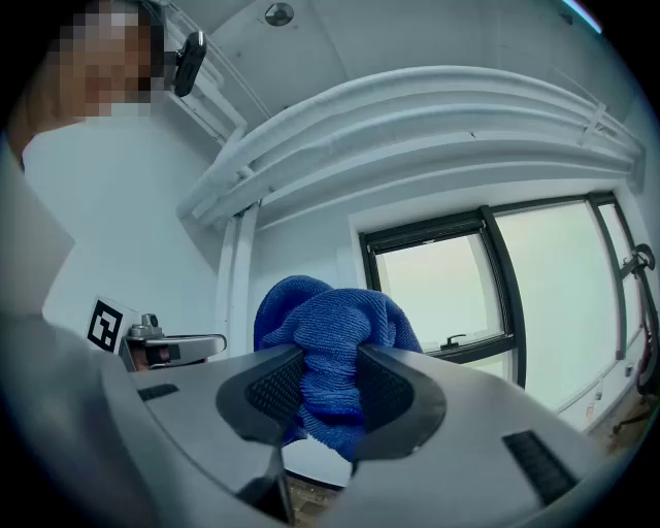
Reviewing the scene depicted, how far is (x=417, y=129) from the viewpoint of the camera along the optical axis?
537 millimetres

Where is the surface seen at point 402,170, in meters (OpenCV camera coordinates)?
(0.436, -0.573, 0.820)

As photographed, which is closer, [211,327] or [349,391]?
[349,391]

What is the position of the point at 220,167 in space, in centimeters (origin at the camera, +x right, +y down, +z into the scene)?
(-60.2, -52.6, 65.9)

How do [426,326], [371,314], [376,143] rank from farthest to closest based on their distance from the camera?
[426,326] → [376,143] → [371,314]

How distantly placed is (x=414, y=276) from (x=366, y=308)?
41.63 inches

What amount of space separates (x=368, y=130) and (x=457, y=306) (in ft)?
3.737

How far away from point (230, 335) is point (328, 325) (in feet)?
3.086

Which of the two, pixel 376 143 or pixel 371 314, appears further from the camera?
pixel 376 143

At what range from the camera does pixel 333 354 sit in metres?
0.084

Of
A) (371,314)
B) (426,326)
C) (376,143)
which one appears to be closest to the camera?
(371,314)

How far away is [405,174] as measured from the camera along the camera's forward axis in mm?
809

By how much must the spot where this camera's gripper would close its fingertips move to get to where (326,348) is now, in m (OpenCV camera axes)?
(0.004, -0.005, -0.024)

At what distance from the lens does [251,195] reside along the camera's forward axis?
845 mm

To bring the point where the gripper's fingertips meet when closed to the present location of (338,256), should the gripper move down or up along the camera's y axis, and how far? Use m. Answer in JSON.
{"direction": "up", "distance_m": 0.097}

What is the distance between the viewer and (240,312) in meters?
0.783

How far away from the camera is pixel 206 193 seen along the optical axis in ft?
2.588

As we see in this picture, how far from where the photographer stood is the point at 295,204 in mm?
1065

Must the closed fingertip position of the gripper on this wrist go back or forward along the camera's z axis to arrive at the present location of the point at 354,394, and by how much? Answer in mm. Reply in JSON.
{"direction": "back", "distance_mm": 25}

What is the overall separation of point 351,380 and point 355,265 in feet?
2.346

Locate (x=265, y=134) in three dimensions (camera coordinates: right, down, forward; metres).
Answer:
(-0.293, -0.580, 0.546)

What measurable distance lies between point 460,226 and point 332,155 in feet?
2.978

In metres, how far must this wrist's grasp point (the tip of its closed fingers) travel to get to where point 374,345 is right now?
0.039

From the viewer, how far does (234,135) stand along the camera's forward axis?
2.876ft

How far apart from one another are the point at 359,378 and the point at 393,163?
3.326 feet

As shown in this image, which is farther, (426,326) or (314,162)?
(426,326)

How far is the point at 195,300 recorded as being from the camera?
3.103ft
